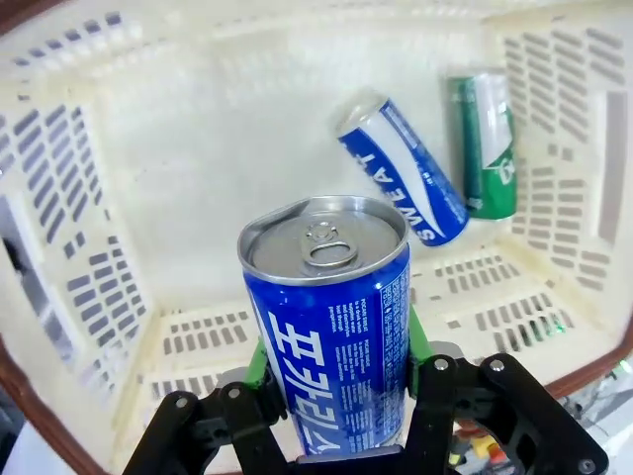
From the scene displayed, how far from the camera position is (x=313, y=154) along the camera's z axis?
297 millimetres

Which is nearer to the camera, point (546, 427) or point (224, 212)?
point (546, 427)

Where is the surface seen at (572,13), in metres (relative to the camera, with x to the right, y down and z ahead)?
(0.174, -0.157, 0.162)

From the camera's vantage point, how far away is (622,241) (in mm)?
179

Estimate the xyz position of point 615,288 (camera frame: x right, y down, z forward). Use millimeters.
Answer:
(210, 32, 189)

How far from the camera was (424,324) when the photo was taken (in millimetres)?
269

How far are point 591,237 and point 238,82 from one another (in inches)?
11.86

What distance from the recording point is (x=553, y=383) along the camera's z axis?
7.18 inches

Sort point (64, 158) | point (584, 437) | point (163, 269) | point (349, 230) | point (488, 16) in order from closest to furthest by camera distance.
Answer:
point (584, 437) < point (349, 230) < point (64, 158) < point (488, 16) < point (163, 269)

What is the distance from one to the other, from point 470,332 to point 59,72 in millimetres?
344

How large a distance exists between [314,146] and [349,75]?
0.068m

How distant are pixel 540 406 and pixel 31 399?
8.47 inches

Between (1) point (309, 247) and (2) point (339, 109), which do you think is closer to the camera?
(1) point (309, 247)

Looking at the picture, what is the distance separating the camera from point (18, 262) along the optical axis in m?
0.146

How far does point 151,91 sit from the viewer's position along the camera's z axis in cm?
25.5

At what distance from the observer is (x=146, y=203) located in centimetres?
29.2

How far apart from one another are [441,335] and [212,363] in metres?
0.178

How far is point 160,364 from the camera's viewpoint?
0.267 m

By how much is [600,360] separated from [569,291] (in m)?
0.077

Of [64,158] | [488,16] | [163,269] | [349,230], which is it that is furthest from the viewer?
[163,269]

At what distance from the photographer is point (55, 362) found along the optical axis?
159 mm

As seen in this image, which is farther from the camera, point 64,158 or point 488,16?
point 488,16

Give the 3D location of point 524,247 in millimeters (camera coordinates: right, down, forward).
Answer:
(200, 4, 308)
